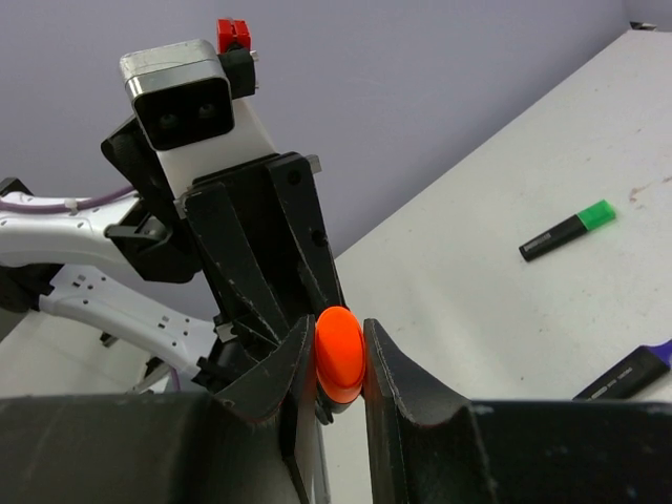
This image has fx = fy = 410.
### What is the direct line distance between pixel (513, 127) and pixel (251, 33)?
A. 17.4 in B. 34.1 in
A. 17.4 in

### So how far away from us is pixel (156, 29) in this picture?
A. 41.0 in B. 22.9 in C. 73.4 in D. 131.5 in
B. 22.9 in

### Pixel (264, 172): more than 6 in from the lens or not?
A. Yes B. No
A. Yes

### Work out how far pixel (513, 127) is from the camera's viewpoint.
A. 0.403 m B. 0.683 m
B. 0.683 m

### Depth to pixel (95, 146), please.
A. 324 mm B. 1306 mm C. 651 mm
C. 651 mm

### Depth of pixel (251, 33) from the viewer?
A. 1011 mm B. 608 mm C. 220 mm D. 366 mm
B. 608 mm

